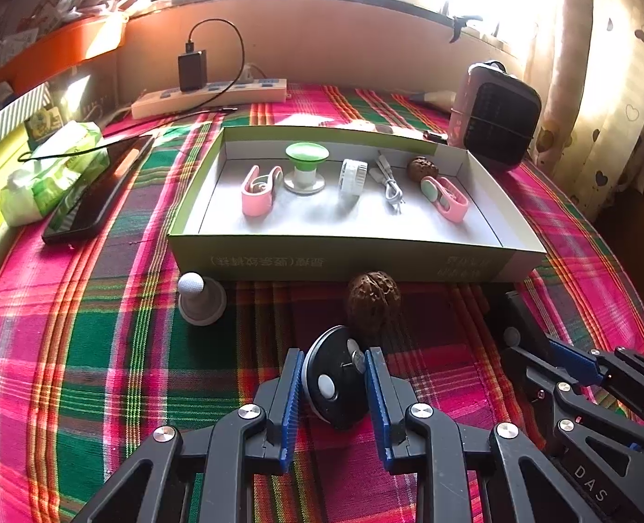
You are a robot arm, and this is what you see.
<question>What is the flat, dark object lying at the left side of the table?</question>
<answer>It appears to be a black smartphone.</answer>
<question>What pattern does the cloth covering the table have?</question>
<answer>The cloth has a multicoloured plaid pattern.</answer>
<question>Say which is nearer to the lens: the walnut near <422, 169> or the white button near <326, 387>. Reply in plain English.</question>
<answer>The white button sits closer.</answer>
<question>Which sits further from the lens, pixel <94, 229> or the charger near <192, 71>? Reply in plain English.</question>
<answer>It would be the charger near <192, 71>.</answer>
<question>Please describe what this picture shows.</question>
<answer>The picture shows dark robotic gripper jaws in front of a table covered with a colourful cloth, on which an open shallow box holds several small items, with a phone, a power strip and other objects around it.</answer>
